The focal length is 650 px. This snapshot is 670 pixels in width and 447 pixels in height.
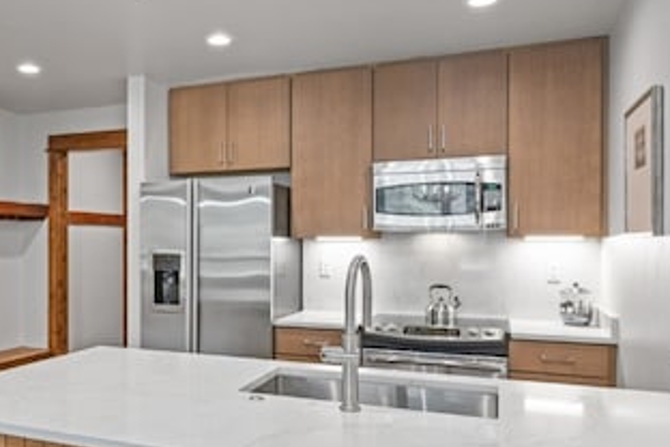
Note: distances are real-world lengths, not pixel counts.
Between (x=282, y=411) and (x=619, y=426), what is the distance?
0.83 meters

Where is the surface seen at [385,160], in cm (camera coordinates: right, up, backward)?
(27, 37, -400)

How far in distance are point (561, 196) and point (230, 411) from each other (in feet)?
8.64

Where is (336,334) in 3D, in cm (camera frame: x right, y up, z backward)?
(-1, -64, -376)

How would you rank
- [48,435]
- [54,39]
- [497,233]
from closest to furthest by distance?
1. [48,435]
2. [54,39]
3. [497,233]

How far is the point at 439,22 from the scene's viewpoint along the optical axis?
3410 millimetres

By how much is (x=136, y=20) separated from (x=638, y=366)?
2720 mm

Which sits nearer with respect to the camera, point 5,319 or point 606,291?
point 606,291

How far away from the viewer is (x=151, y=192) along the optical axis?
402cm

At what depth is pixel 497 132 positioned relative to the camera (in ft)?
12.7

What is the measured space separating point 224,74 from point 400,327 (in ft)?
6.36

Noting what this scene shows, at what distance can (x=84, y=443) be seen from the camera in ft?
4.69

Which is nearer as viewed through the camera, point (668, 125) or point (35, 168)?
point (668, 125)

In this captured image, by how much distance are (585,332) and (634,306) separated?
2.23 feet

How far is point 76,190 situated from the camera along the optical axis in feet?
19.7

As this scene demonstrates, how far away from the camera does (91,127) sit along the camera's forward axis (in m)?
4.95

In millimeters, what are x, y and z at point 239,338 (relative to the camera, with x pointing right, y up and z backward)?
(-586, -697, -3842)

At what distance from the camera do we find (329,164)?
4.07 m

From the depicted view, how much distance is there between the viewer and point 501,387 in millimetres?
2104

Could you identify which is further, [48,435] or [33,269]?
[33,269]

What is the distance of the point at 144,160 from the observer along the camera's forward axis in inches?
164

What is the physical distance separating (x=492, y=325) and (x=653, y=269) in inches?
56.7

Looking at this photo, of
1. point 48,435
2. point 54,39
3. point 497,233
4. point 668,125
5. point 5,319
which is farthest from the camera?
point 5,319
